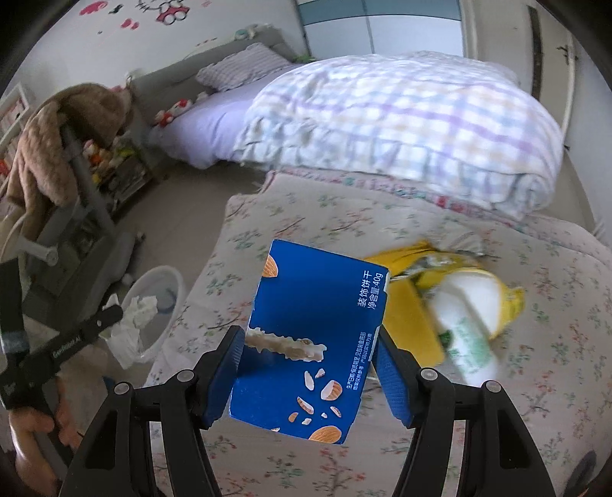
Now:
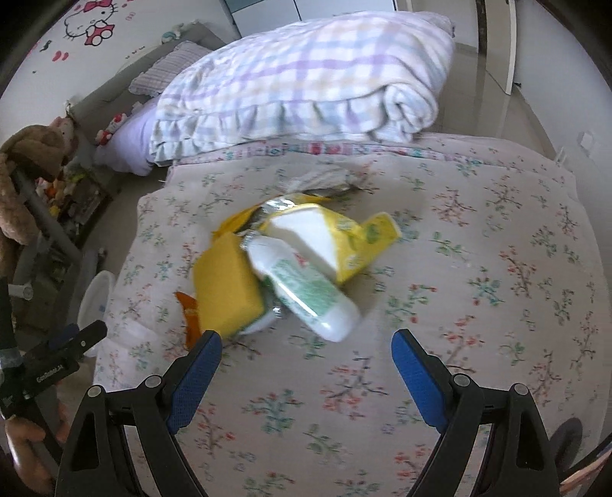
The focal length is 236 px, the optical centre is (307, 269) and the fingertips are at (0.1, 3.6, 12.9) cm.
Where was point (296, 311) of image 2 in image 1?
[459, 363]
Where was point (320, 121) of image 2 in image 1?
[461, 181]
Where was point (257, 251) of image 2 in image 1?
[443, 306]
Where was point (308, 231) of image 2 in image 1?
[478, 294]
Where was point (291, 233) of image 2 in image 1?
[461, 291]
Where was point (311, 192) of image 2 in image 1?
[461, 252]
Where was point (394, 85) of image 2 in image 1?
[533, 175]
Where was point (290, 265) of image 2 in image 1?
[468, 323]
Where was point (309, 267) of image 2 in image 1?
[475, 325]
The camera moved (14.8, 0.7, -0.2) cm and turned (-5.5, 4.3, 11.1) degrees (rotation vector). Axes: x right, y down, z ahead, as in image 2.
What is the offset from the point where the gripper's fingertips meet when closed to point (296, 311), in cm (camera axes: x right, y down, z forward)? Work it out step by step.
Match in image 1: (459, 363)
Lens distortion: too large to triangulate
Estimated depth: about 18.7 cm
Right of the camera = (x - centre x) * depth / focal length = (296 - 307) * 18.7 / 236 = -0.9 cm
Down from the camera = (y - centre y) * depth / focal length = (311 - 269) * 18.7 / 236 = 3.3 cm
Offset = (right, down, depth) - fingertips = (-0.9, 3.3, 18.7) - (0.1, 3.6, 12.9) = (-1.0, -0.3, 5.8) cm
Between the fingers? no
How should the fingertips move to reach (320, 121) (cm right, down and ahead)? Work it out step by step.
Match in image 1: (461, 181)
Lens distortion: too large to triangulate
Estimated depth: about 26.4 cm
Right of the camera: about 1.7 cm
Down from the camera: about -19.3 cm
Offset = (right, down, depth) - fingertips = (1.7, -19.3, 26.4) - (0.1, 3.6, 12.9) = (1.6, -22.9, 13.5) cm
Between the fingers? no
